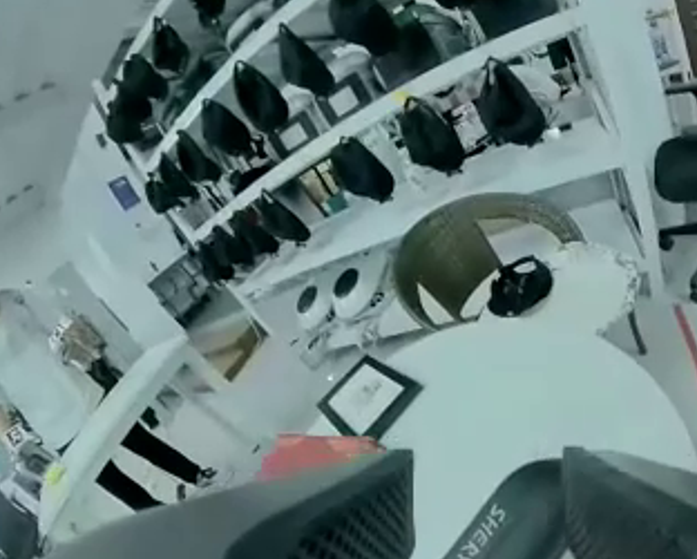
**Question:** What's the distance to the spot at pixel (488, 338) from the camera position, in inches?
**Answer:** 16.1in

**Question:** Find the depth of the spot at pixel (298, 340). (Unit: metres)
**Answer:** 2.047m

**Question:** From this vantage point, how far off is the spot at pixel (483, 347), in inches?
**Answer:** 15.7in

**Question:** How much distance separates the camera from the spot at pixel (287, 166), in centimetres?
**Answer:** 133.3cm

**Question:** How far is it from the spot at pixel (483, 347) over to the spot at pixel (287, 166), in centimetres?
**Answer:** 114.3cm

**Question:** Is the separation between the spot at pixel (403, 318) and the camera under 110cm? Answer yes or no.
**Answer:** No

